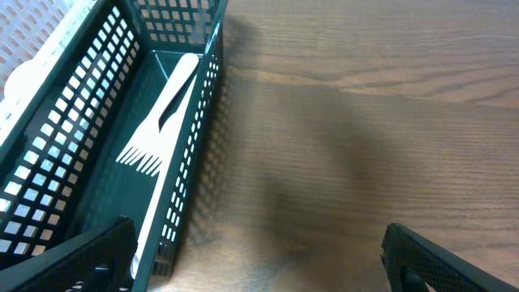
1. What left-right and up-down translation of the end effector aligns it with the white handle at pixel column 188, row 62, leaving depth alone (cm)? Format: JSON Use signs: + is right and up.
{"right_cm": -8.6, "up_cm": 3.0}
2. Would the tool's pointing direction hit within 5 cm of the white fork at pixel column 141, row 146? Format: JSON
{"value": false}
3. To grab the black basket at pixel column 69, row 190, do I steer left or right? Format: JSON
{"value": "left"}
